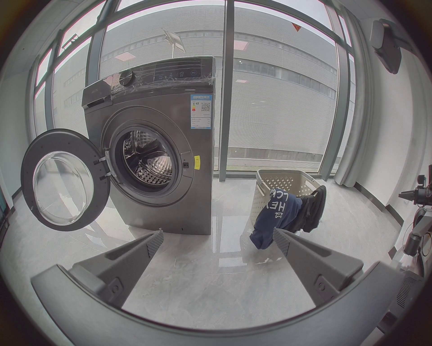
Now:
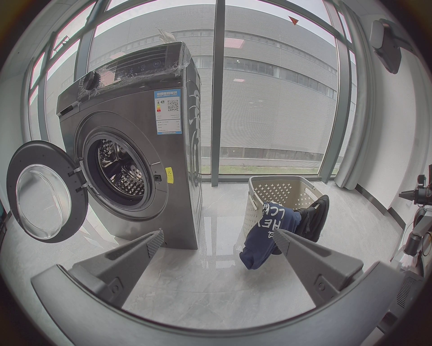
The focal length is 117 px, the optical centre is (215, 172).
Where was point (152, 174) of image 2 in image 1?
[181, 162]
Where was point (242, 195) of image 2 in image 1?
[248, 189]
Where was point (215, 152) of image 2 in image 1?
[223, 150]
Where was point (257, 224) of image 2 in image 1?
[265, 207]
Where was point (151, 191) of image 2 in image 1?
[177, 177]
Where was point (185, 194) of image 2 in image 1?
[208, 179]
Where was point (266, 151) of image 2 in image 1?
[268, 152]
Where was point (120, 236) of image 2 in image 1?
[134, 226]
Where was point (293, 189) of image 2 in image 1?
[295, 182]
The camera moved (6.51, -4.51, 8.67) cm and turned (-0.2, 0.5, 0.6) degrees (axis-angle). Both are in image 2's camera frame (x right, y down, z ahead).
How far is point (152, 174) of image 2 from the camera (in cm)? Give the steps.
Match in image 1: (181, 162)
Lens distortion: too large to triangulate
Depth ~ 34.4 cm
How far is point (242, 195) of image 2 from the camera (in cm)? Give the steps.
Match in image 1: (248, 189)
Lens distortion: small
Corrected for the turn = (248, 189) rotated by (0.2, -0.5, -0.6) degrees = (247, 188)
Shift in y = 188 - 195 = -7 px, too small to triangulate
Depth ~ 103.2 cm
